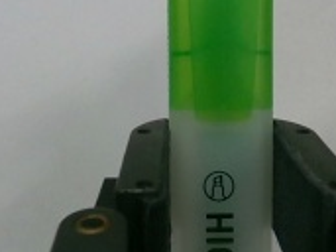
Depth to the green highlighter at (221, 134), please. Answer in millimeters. About 88 millimeters
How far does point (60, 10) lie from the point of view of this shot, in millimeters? About 238 millimeters
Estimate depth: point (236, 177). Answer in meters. About 0.089 meters
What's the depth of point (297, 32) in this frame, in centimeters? About 22.1 centimeters
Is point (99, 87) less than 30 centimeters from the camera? Yes
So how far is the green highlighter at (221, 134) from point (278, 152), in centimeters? About 1.3 centimeters
